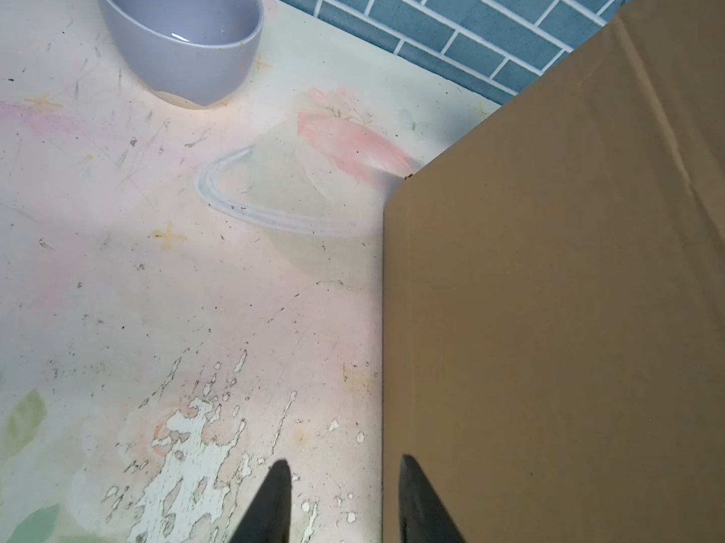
Compared with the cardboard at [613, 307], the jaws are further to the left in the image.
Distance to the camera of the lilac speckled ceramic cup, compared with the cardboard at [613, 307]: farther.
The lilac speckled ceramic cup is the target; the vertical direction the cardboard at [613, 307] needs to travel in the image is up.
Horizontal move in the image needed to bring the lilac speckled ceramic cup to the cardboard at [613, 307]: right.
